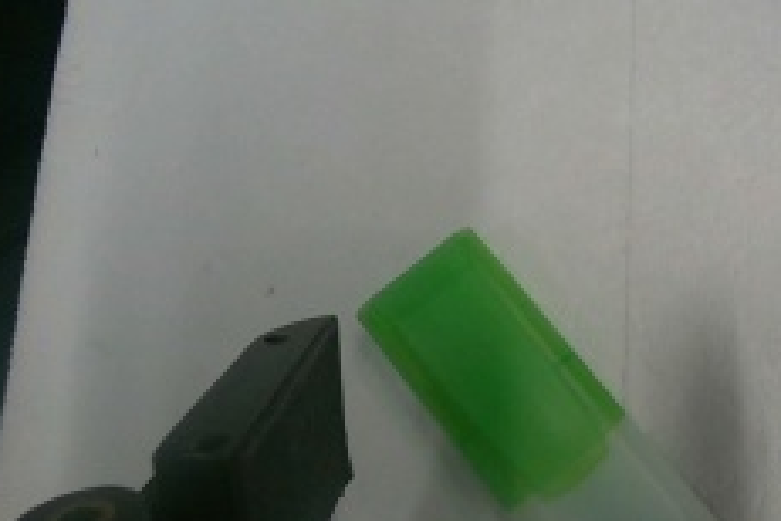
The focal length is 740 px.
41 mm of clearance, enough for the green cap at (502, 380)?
Yes

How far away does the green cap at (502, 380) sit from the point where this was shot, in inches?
4.4 in

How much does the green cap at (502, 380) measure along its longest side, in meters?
0.041 m

